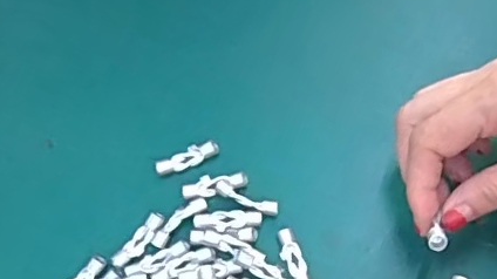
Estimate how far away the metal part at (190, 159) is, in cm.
36.7
